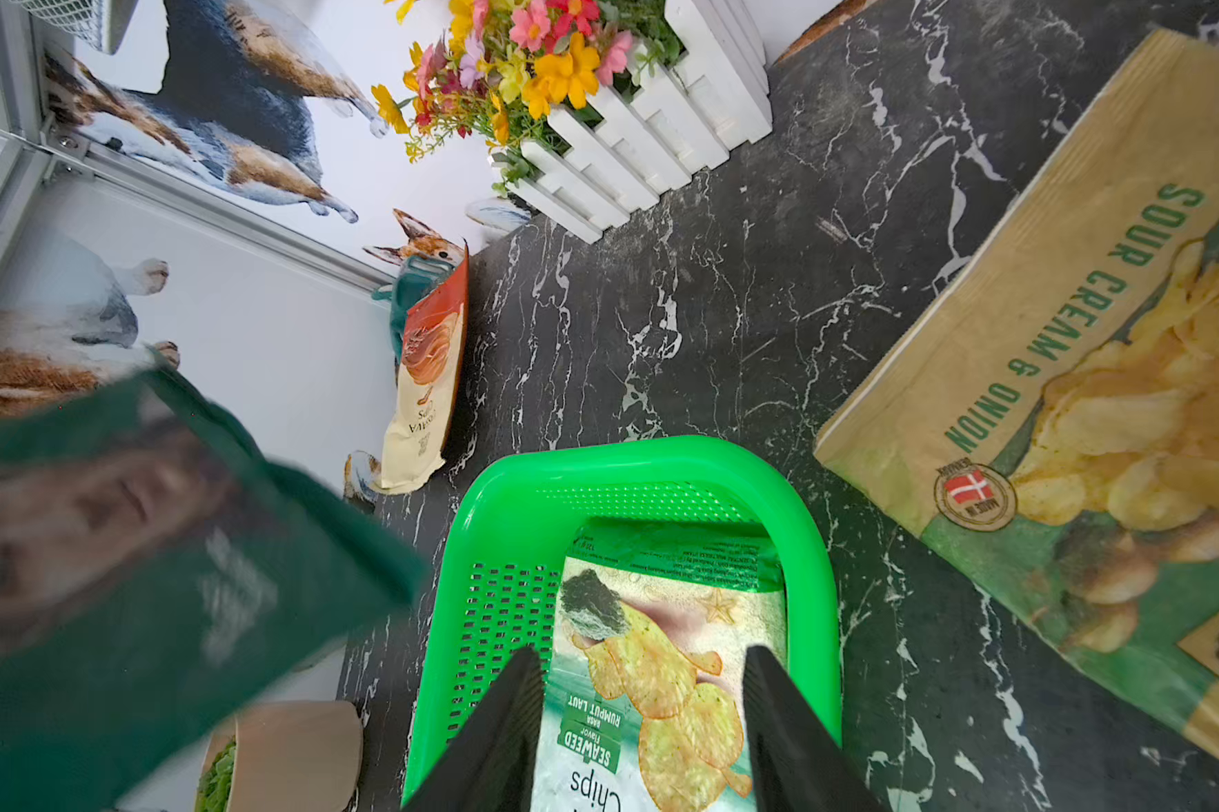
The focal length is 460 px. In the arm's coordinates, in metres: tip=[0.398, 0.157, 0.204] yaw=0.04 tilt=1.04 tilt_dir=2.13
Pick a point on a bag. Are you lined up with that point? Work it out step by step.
Bag: pixel (1083, 428)
Going straight down, the gripper lands at: (822, 644)
Offset right in the image ≈ 0.089 m
Offset up in the image ≈ 0.073 m
Image right, in the arm's axes = (cos(yaw), sin(yaw)) = (cos(0.04), sin(0.04)) = (0.999, 0.040)
Image up, in the arm's axes = (-sin(yaw), cos(yaw)) = (-0.040, 0.999)
Move = offset right × image right + offset up × image up = 0.089 × (0.999, 0.040) + 0.073 × (-0.040, 0.999) = (0.086, 0.076) m
Target = tip + move = (0.398, 0.157) + (0.086, 0.076) = (0.484, 0.233) m
Length of the move = √(0.086² + 0.076²) = 0.115 m
Lined up (within 0.02 m)? 0.115 ≥ 0.02, so no
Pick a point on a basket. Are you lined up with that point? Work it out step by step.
Basket: pixel (687, 477)
Going straight down, the gripper lands at: (822, 644)
Offset right in the image ≈ -0.057 m
Offset up in the image ≈ 0.064 m
Image right, in the arm's axes = (cos(yaw), sin(yaw)) = (cos(0.04), sin(0.04)) = (0.999, 0.040)
Image up, in the arm's axes = (-sin(yaw), cos(yaw)) = (-0.040, 0.999)
Move = offset right × image right + offset up × image up = -0.057 × (0.999, 0.040) + 0.064 × (-0.040, 0.999) = (-0.060, 0.062) m
Target = tip + move = (0.398, 0.157) + (-0.060, 0.062) = (0.338, 0.219) m
Length of the move = √((-0.060)² + 0.062²) = 0.086 m
Lined up (within 0.02 m)? 0.086 ≥ 0.02, so no
